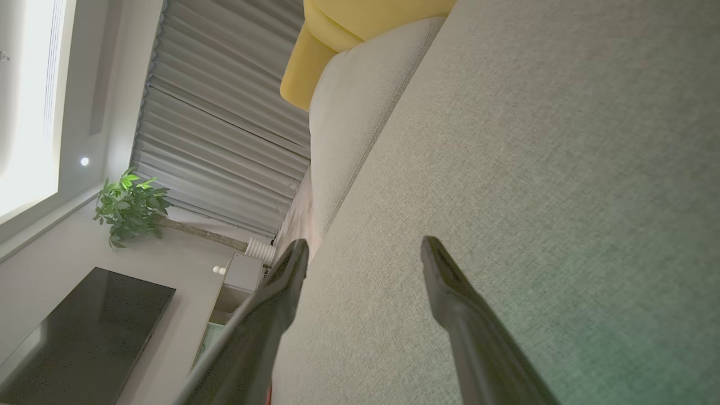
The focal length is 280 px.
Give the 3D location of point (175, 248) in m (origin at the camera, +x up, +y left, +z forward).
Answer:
(-0.272, 2.153, 3.208)

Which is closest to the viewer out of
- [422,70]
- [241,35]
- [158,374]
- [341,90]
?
[422,70]

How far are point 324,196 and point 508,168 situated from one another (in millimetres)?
573

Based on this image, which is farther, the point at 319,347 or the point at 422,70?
the point at 422,70

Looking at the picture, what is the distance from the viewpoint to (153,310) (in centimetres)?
243.0

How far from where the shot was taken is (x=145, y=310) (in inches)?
94.29

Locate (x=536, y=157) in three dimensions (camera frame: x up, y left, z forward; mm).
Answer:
(37, -96, 150)

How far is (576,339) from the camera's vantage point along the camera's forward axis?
0.370 feet

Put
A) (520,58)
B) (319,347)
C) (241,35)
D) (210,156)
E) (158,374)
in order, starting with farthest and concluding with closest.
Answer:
(210,156) → (241,35) → (158,374) → (319,347) → (520,58)

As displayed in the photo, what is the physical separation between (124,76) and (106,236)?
1.79 m

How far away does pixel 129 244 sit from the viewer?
2925 mm

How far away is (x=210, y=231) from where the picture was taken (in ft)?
11.10

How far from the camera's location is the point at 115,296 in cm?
234.5

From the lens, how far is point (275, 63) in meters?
3.21

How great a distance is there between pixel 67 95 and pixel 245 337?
149.93 inches

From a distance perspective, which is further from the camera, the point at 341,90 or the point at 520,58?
the point at 341,90

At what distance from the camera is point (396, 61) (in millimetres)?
572

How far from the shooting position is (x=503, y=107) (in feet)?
0.60

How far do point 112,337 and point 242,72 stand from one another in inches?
115.18

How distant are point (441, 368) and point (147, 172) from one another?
4494 mm

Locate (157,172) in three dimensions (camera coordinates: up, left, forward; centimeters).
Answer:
(68.9, 265.5, 358.7)

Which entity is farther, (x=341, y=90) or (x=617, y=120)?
(x=341, y=90)

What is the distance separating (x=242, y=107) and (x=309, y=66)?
4.287ft
